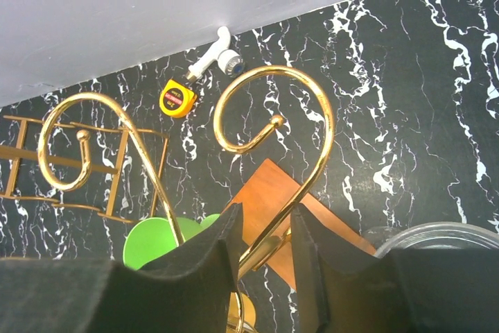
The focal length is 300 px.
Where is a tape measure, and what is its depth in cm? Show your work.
Location: (178, 97)
Endpoints: (161, 92), (190, 109)
Size in the image = sqrt((190 - 161)^2 + (109 - 92)^2) = 34 px
Physical size ≈ 6.1 cm
Depth = focal length * physical size / size in the image = 300 * 6.1 / 34 = 53.8 cm
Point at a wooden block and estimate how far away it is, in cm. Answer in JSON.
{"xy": [264, 194], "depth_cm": 45.7}
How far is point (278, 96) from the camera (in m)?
0.488
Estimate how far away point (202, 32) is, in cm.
51.2
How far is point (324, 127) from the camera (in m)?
0.464
